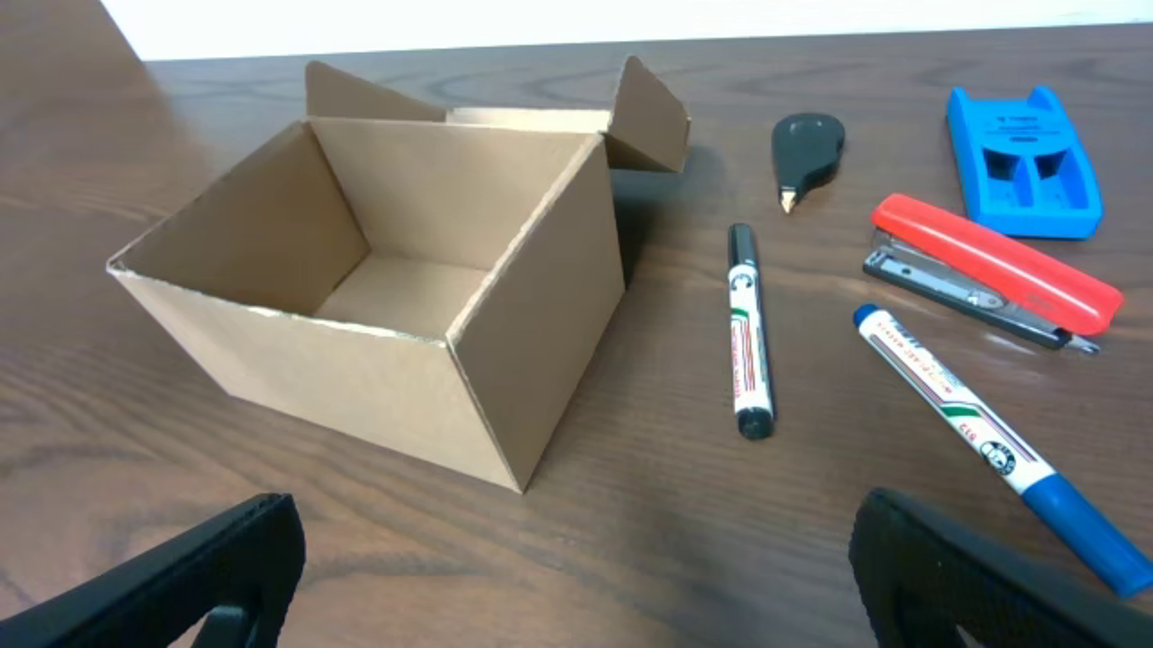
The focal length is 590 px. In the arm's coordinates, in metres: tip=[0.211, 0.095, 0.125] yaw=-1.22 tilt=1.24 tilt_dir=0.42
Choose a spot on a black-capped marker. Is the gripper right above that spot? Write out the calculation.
Black-capped marker: at (753, 405)
Spot straight below the gripper: below the picture
Gap right in the picture: about 0.055 m
Gap up in the picture: about 0.111 m
Picture right, in the arm's axes = (cos(yaw), sin(yaw)) = (cos(-1.22), sin(-1.22)) = (0.344, -0.939)
Picture up, in the arm's axes = (-sin(yaw), cos(yaw)) = (0.939, 0.344)
Move = gap right * picture right + gap up * picture up = 0.055 * (0.344, -0.939) + 0.111 * (0.939, 0.344) = (0.123, -0.013) m
New position = tip + move = (0.211, 0.095) + (0.123, -0.013) = (0.334, 0.082) m
Length of the move = sqrt(0.123^2 + (-0.013)^2) = 0.124 m
Lined up (within 0.02 m)? 0.124 >= 0.02, so no
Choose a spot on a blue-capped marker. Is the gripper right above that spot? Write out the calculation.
Blue-capped marker: at (1114, 558)
Spot straight below the gripper: below the picture
Gap right in the picture: about 0.153 m
Gap up in the picture: about 0.039 m
Picture right, in the arm's axes = (cos(yaw), sin(yaw)) = (cos(-1.22), sin(-1.22)) = (0.344, -0.939)
Picture up, in the arm's axes = (-sin(yaw), cos(yaw)) = (0.939, 0.344)
Move = gap right * picture right + gap up * picture up = 0.153 * (0.344, -0.939) + 0.039 * (0.939, 0.344) = (0.089, -0.130) m
New position = tip + move = (0.211, 0.095) + (0.089, -0.130) = (0.300, -0.035) m
Length of the move = sqrt(0.089^2 + (-0.130)^2) = 0.158 m
Lined up (within 0.02 m)? 0.158 >= 0.02, so no
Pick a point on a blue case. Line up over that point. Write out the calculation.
Blue case: at (1022, 161)
Spot straight below the gripper: below the picture
Gap right in the picture: about 0.227 m
Gap up in the picture: about 0.245 m
Picture right, in the arm's axes = (cos(yaw), sin(yaw)) = (cos(-1.22), sin(-1.22)) = (0.344, -0.939)
Picture up, in the arm's axes = (-sin(yaw), cos(yaw)) = (0.939, 0.344)
Move = gap right * picture right + gap up * picture up = 0.227 * (0.344, -0.939) + 0.245 * (0.939, 0.344) = (0.308, -0.129) m
New position = tip + move = (0.211, 0.095) + (0.308, -0.129) = (0.519, -0.034) m
Length of the move = sqrt(0.308^2 + (-0.129)^2) = 0.334 m
Lined up already (within 0.02 m)? 0.334 >= 0.02, so no
